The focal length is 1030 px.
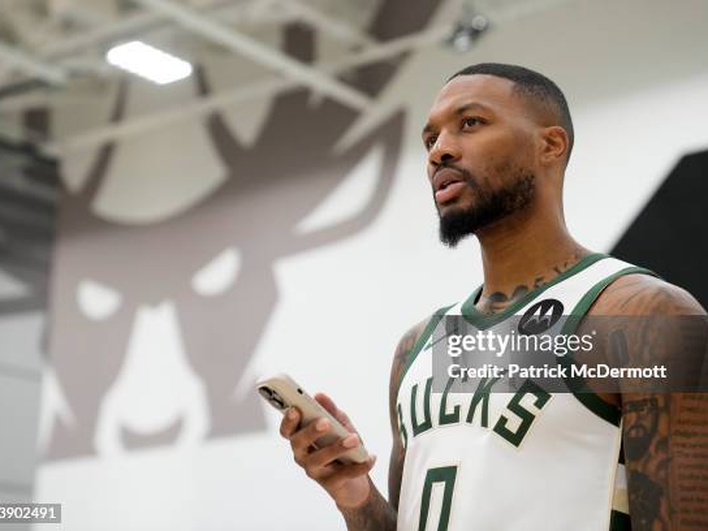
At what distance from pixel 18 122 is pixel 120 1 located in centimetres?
179

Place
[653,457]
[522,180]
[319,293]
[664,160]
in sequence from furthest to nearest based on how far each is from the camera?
[319,293], [664,160], [522,180], [653,457]

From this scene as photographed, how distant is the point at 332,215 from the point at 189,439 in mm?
1609

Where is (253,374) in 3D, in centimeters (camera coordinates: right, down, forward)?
(-59, 63, 603)

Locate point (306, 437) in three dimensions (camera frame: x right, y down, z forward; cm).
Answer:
(-8, 28, 169)

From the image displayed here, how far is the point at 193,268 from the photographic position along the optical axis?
647cm

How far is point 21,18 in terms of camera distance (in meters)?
6.38

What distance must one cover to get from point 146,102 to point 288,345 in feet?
7.10

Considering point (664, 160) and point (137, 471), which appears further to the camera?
point (137, 471)

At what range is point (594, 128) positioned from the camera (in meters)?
5.09

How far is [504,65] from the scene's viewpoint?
2063mm

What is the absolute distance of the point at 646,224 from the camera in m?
4.80

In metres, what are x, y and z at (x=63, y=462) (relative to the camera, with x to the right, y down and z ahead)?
(-1.89, 1.28, 6.73)

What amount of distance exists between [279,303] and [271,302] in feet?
0.18

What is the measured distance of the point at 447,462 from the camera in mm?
1751

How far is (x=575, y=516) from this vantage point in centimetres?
160

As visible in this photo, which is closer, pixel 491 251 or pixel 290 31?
pixel 491 251

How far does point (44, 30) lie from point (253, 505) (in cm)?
313

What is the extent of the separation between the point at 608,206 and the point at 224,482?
271cm

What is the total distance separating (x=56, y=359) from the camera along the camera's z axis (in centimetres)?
696

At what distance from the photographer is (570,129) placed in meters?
2.04

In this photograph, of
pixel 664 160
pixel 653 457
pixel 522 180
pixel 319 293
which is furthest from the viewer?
pixel 319 293

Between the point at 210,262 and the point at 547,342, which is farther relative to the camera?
the point at 210,262
